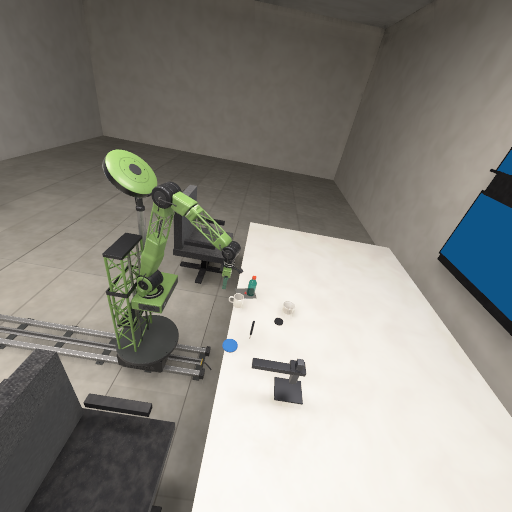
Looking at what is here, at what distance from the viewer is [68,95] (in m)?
6.629

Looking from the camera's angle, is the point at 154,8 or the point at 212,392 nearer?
the point at 212,392

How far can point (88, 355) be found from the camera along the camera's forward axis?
2122mm

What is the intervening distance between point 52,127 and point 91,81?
2180 mm

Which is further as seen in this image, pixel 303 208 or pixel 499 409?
pixel 303 208

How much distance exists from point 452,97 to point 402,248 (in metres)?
2.225

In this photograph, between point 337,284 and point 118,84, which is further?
point 118,84

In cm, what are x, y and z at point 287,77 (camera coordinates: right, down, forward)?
(89.9, -509.4, 710.5)

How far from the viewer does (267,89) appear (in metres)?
7.294

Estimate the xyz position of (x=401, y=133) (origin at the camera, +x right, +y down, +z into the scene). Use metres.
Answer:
(2.757, -2.321, 4.717)

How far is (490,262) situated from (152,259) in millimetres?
3050

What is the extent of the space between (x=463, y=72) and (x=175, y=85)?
7.057m

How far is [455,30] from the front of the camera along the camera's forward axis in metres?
3.722

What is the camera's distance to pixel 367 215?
5517mm

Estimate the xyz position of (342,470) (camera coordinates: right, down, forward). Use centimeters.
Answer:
(40.1, 99.4, 115.4)

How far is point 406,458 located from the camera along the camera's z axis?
4.066 feet

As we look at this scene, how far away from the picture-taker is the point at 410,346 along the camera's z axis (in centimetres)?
185.7

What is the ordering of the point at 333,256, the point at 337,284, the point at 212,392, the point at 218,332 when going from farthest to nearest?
the point at 333,256 → the point at 218,332 → the point at 337,284 → the point at 212,392

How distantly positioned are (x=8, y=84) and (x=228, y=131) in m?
5.105

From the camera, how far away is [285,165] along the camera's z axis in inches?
331.87

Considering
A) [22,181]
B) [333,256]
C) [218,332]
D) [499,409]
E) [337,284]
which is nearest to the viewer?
[499,409]

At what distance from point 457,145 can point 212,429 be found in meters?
4.213

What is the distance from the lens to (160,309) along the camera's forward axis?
1.735 m
